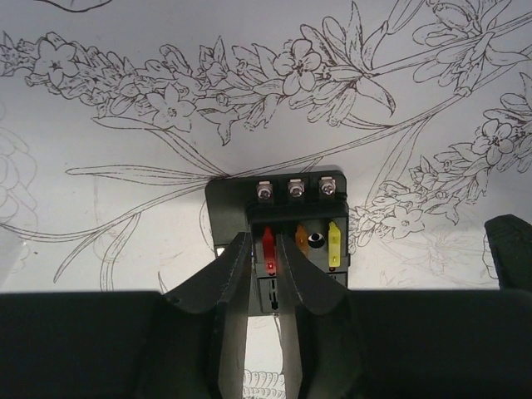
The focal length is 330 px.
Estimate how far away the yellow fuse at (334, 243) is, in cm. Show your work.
True span ~ 2.3 cm
Edges: (334, 222), (334, 268)
Apparent span = 268 - 222 = 46 px
Distance from the camera = focal length * true span / apparent span = 330 * 2.3 / 46 = 16.5 cm
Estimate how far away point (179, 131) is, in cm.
15.6
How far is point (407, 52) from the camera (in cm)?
14.2
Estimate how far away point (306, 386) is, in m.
0.06
